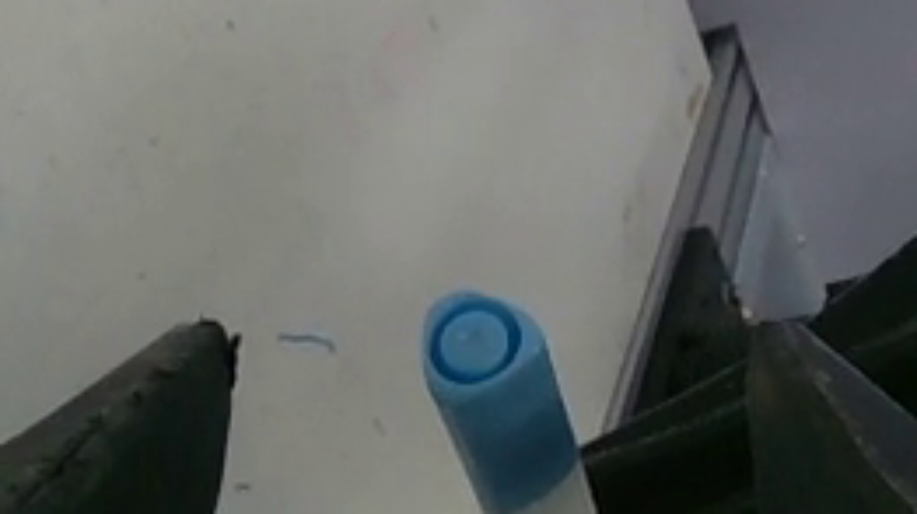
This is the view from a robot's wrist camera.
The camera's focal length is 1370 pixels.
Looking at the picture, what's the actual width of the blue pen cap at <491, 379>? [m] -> 0.012 metres.
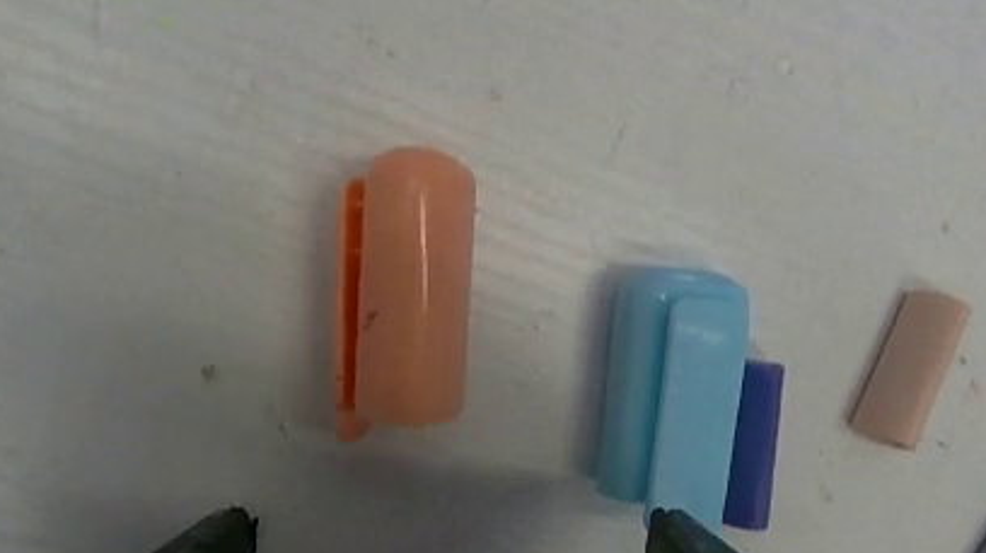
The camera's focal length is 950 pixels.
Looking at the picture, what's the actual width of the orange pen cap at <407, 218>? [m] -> 0.019 metres.
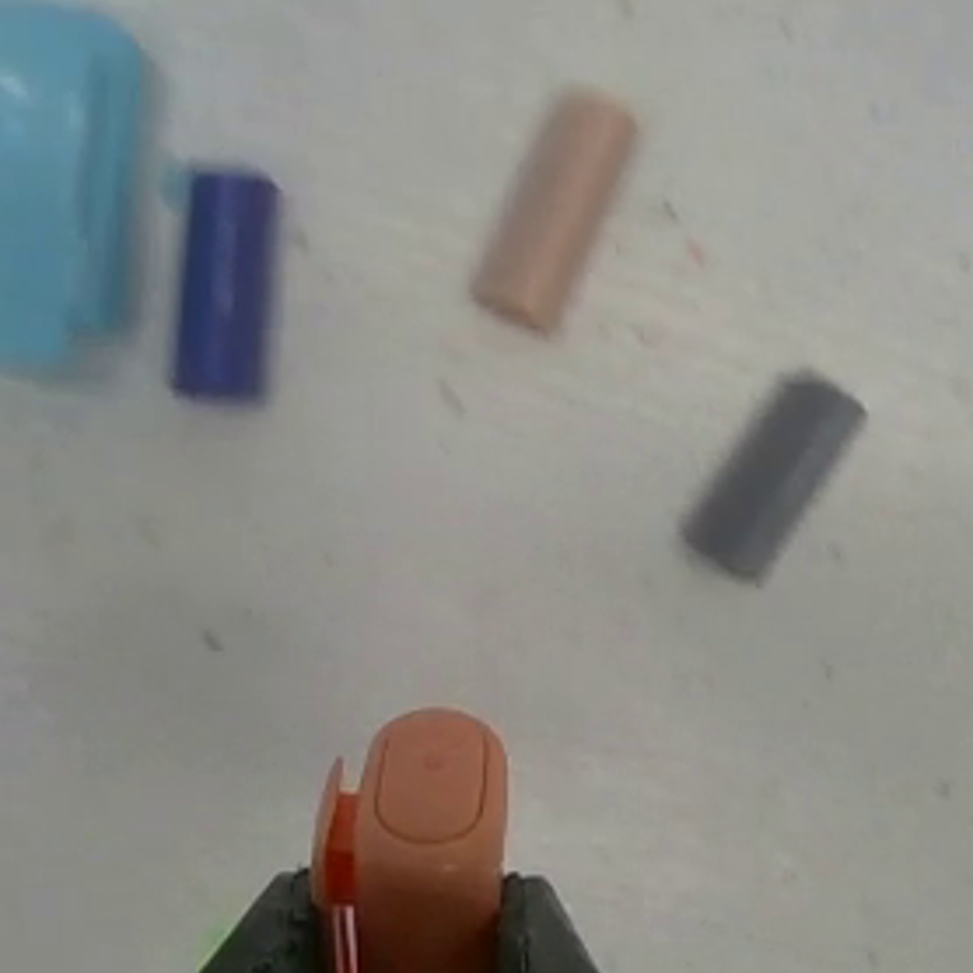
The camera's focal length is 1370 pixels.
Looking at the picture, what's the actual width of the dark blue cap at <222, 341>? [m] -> 0.011 metres.
